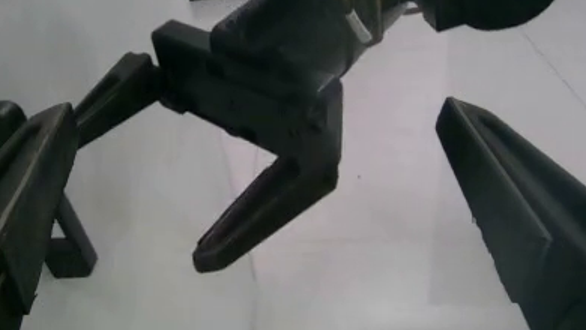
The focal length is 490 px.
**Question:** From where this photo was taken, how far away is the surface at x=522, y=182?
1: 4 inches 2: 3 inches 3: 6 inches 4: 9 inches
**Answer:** 1

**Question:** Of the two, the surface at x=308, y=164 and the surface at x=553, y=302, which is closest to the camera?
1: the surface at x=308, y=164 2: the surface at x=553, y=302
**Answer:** 2

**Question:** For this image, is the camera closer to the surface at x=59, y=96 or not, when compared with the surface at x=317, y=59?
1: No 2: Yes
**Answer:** 1

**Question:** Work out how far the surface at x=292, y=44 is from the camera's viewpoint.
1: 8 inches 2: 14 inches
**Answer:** 1

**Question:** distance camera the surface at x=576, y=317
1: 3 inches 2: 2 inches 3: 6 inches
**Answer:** 1

